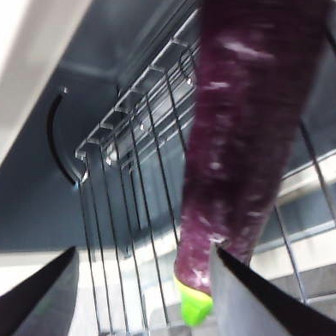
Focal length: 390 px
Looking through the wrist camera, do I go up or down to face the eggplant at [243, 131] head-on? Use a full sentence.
From the wrist cam's viewpoint, getting the tool on the eggplant at [243, 131] means going up.
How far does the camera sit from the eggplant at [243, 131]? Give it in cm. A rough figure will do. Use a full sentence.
The depth of the eggplant at [243, 131] is 14 centimetres.
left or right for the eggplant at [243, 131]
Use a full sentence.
To line up with the eggplant at [243, 131], the gripper must shift right.
